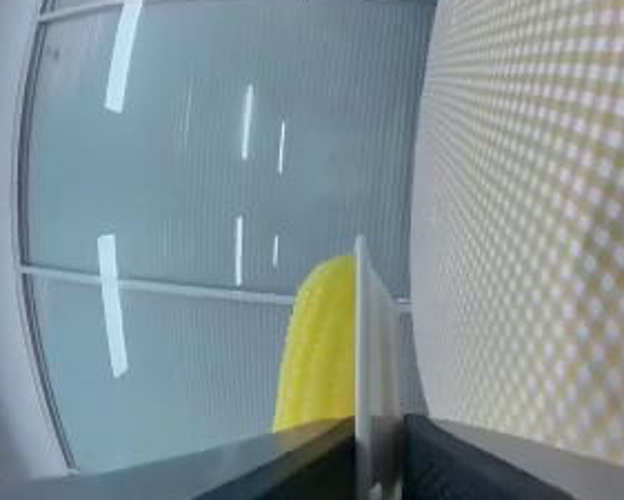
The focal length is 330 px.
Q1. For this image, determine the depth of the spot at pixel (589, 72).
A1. Its depth is about 167mm.

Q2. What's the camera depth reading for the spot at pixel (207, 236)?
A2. Approximately 1213mm.

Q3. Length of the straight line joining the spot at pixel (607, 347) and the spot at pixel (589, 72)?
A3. Around 189mm.

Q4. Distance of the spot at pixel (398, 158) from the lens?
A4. It's roughly 1073mm from the lens.

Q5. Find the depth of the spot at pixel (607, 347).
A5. 146mm, roughly.

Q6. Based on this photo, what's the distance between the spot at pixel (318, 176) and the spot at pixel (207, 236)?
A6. roughly 450mm

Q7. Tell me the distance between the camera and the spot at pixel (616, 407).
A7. Depth: 130mm.

